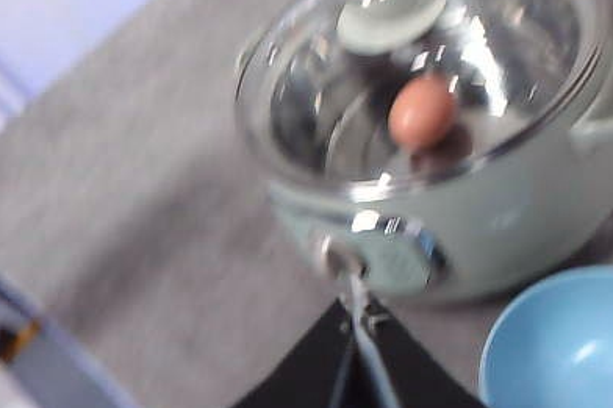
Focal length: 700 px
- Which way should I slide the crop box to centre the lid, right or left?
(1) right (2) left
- (1) right
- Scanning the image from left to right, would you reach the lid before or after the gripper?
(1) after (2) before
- (1) after
